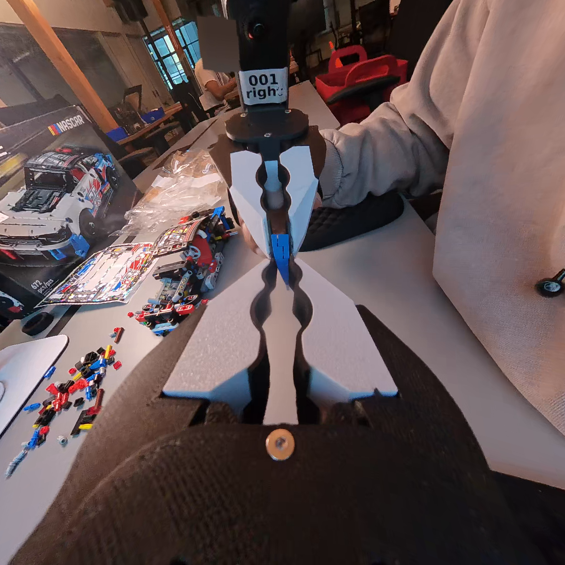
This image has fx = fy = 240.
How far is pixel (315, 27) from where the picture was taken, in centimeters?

424.1 cm

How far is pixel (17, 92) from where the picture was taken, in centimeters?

338.0 cm

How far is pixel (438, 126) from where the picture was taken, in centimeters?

29.1 cm

